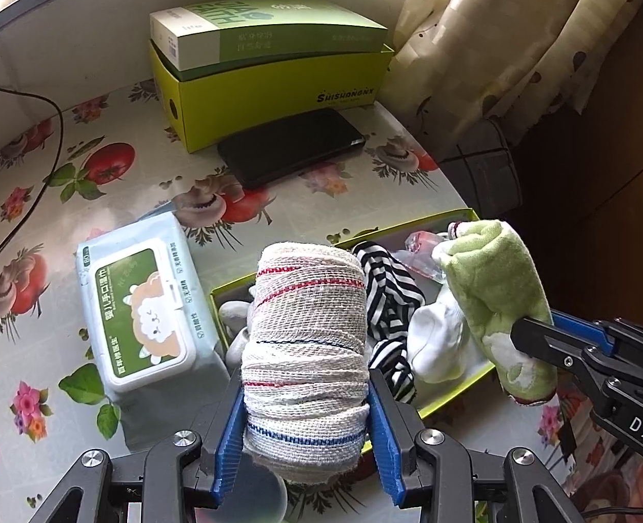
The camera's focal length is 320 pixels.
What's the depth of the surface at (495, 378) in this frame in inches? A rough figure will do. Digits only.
11
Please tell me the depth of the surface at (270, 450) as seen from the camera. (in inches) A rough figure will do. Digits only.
3
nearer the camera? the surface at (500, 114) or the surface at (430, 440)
surface at (430, 440)
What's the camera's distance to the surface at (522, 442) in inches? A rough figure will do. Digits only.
10
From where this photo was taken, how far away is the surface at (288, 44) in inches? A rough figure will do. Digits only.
10
